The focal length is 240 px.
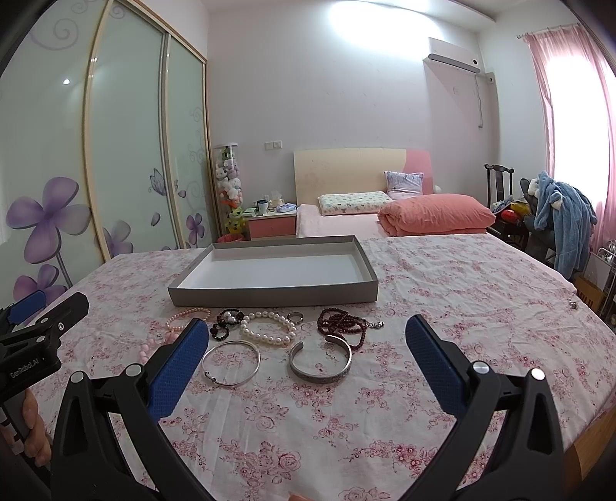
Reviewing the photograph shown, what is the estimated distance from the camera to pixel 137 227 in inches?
45.55

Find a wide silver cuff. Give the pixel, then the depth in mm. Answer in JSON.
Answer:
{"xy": [320, 360], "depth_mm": 237}

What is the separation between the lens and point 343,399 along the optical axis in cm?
18.7

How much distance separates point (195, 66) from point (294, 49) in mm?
1040

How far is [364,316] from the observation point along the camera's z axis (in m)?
0.30

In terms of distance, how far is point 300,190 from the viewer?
91.86 inches

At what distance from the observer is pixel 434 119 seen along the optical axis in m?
2.12

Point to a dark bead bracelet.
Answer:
(225, 325)

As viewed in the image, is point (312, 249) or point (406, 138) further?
point (406, 138)

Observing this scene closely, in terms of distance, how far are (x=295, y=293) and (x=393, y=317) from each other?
5.41 inches

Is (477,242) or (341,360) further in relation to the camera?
(477,242)

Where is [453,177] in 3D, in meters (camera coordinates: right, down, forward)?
(1.730, -0.858, 2.347)

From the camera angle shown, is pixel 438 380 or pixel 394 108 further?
pixel 394 108

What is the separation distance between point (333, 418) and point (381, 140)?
8.352 ft

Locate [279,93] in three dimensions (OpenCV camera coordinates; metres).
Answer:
(-0.289, -1.600, 2.039)

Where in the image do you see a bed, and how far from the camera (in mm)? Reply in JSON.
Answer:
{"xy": [346, 225], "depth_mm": 1717}

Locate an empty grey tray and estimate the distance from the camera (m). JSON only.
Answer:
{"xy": [269, 296], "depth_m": 0.327}

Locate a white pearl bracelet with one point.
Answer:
(268, 328)

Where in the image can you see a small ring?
(295, 316)

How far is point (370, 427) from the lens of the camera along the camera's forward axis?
0.15 m

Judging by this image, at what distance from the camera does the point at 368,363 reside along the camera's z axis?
0.737 ft

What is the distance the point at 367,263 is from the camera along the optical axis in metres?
0.39

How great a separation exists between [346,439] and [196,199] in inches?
85.97
